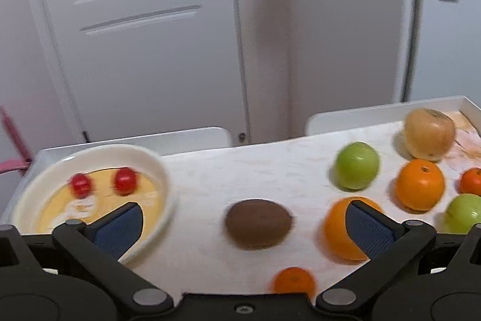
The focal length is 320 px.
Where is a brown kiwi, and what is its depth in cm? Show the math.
Location: (258, 223)
Opposite edges: (224, 224), (293, 224)
Size in the image = 293 − 224 = 69 px
Actual size ≈ 6.4 cm
Distance = focal length × actual size ÷ size in the image = 320 × 6.4 ÷ 69 = 29.7 cm
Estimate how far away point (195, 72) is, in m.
1.273
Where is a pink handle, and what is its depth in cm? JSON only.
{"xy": [16, 141], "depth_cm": 47.6}
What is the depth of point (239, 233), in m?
0.283
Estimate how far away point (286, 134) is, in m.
1.499
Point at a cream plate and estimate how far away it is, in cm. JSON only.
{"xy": [159, 173], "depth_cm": 36.4}
